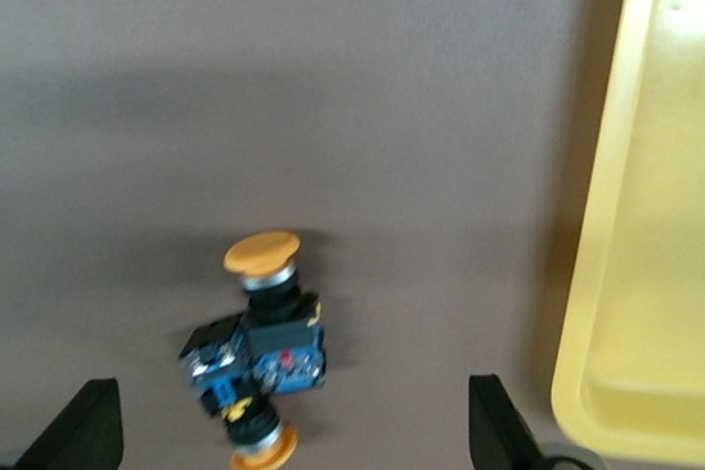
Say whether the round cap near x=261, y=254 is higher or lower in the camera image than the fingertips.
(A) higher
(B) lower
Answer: (A) higher
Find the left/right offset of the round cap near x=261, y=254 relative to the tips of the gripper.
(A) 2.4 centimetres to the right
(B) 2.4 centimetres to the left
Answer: (B) 2.4 centimetres to the left
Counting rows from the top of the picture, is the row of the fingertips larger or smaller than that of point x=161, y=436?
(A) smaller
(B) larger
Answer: (A) smaller
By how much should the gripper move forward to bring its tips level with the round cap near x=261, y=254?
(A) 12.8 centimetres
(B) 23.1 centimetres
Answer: (A) 12.8 centimetres
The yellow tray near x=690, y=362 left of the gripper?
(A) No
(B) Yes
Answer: (A) No
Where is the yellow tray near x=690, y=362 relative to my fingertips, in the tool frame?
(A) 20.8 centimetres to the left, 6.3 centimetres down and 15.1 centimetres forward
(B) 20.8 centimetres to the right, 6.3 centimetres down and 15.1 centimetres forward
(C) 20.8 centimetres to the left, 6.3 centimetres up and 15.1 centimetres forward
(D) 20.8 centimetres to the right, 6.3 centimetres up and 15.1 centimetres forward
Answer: (B) 20.8 centimetres to the right, 6.3 centimetres down and 15.1 centimetres forward
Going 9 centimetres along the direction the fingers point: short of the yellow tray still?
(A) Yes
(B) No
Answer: (A) Yes
